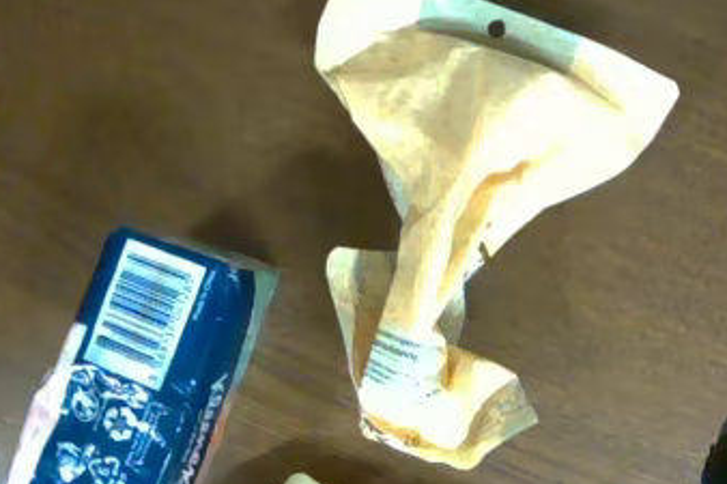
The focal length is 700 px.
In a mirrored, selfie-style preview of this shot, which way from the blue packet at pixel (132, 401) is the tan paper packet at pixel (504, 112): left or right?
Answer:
left
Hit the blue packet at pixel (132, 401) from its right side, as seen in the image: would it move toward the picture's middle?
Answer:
no
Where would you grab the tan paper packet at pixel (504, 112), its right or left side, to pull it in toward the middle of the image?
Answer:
left
